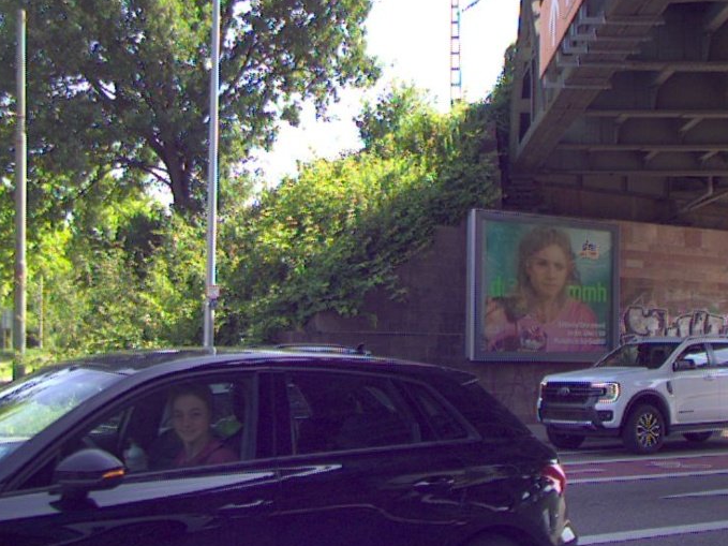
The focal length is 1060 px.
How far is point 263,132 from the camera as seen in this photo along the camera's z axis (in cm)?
3212

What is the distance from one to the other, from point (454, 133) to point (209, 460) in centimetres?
1907

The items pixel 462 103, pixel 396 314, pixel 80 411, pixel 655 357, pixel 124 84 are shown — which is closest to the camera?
pixel 80 411

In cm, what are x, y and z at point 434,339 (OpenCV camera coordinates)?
(133, 124, 2021)

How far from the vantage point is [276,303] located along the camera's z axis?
771 inches

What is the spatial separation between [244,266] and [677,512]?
1355cm

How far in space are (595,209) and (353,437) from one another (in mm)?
21343

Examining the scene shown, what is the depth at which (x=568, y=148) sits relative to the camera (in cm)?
2321

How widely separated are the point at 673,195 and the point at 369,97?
7.90 m

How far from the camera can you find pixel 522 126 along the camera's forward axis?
802 inches

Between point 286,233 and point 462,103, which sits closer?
point 286,233

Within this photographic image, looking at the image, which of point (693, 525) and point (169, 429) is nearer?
point (169, 429)

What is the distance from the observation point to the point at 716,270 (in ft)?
81.3

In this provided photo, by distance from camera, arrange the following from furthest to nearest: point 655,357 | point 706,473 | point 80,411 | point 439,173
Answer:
point 439,173 > point 655,357 > point 706,473 > point 80,411

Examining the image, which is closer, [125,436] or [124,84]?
[125,436]

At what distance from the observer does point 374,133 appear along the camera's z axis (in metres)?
24.6

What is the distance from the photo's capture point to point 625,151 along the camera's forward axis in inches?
911

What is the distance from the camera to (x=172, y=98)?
32799 millimetres

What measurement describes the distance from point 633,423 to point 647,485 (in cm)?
525

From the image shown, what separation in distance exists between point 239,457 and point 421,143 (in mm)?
19123

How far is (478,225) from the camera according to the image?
2056 centimetres

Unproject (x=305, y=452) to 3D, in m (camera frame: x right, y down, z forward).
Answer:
(-0.30, 0.86, 5.21)

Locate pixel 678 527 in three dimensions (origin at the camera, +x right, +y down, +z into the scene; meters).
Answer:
(2.46, 1.92, 8.33)
